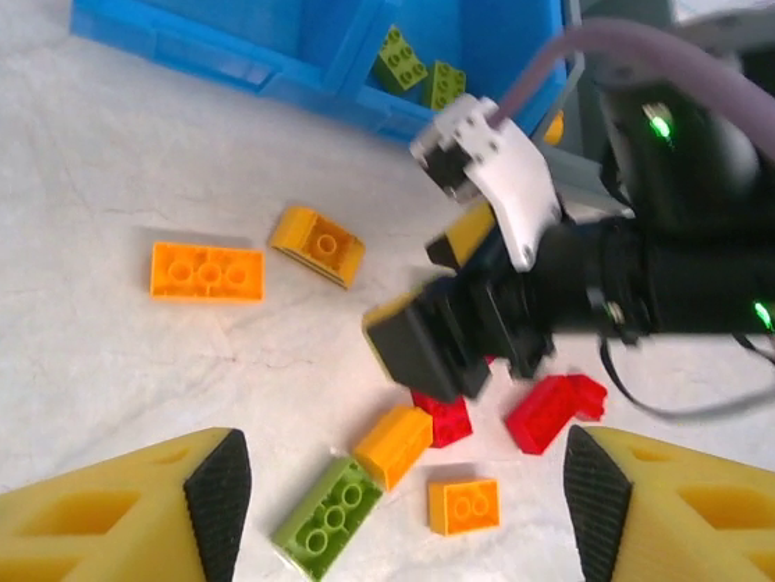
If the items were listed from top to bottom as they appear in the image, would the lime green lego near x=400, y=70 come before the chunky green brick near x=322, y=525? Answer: Yes.
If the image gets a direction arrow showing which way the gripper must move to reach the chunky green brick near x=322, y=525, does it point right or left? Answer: Left.
